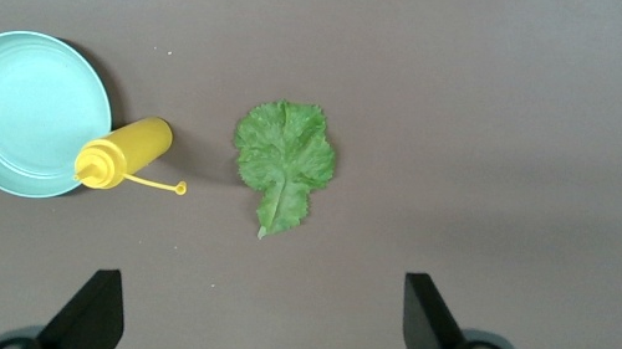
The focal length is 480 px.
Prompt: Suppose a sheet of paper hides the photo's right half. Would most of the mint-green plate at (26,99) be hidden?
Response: no

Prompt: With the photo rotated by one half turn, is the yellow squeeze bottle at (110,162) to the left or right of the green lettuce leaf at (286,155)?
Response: right

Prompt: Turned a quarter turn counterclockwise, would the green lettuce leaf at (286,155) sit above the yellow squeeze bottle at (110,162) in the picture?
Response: yes

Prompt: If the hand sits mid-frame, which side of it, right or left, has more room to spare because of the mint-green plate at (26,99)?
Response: right

